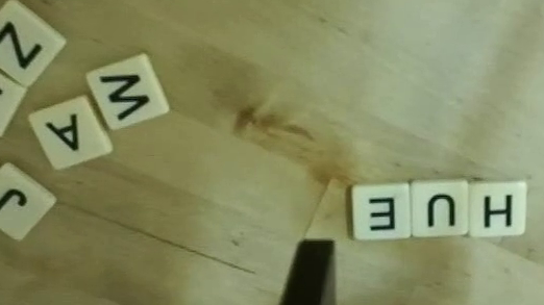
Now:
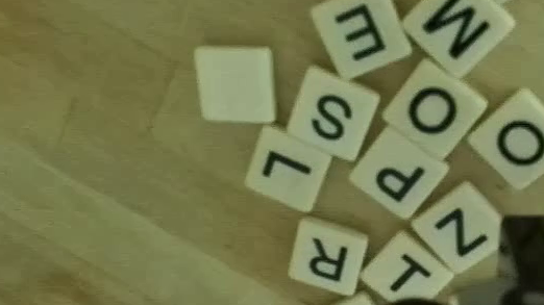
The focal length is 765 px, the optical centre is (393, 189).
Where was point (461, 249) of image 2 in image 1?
[22, 61]
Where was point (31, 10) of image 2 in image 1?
out of view
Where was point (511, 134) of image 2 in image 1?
out of view
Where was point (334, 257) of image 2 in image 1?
out of view
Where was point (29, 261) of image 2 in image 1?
out of view
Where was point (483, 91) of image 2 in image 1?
out of view
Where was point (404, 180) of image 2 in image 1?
out of view
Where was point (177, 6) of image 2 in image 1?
out of view
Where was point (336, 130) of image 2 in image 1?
out of view
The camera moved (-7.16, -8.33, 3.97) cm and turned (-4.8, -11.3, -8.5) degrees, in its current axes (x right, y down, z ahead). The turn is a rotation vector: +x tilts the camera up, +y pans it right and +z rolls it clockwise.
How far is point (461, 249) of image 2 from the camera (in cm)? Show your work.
Match in image 1: (22, 61)
Lens distortion: small
Without the rotation = (22, 61) rotated by (4.8, 11.3, 8.5) degrees = (214, -35)
Parallax in y = -35 - 249 = -284 px
Pixels from centre = -35 - 189 = -224 px
Depth = (focal length * move down - pixels from centre * move ahead) / parallax = (765 * (-8.33) - (-224) * 3.97) / (-284) = (-6372.45 - (-889.28)) / (-284) = -5483.17 / (-284) = 19.3 cm
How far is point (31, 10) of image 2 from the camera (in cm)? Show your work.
Match in image 1: out of view, so can't triangulate
Estimated depth ≈ 19.2 cm
